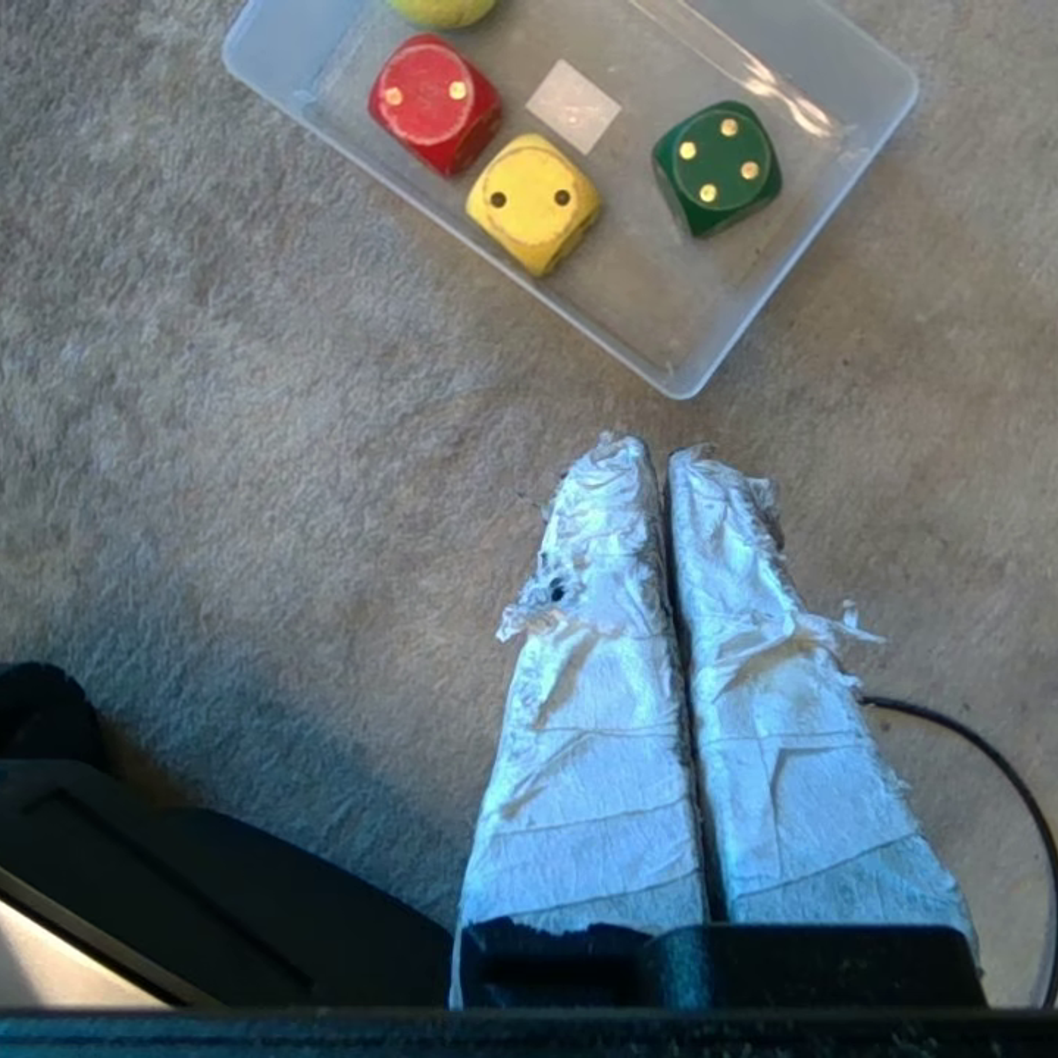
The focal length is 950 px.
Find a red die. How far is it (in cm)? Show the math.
Position in the image: (432, 93)
Opposite edges: (387, 62), (486, 145)
Size in pixels = √((486 - 387)² + (145 - 62)²) = 129 px
Physical size ≈ 5.8 cm
Depth = focal length · physical size / size in pixels = 950 · 5.8 / 129 = 42.7 cm
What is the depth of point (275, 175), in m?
0.501
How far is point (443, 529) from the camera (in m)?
0.524
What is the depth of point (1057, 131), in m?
0.483
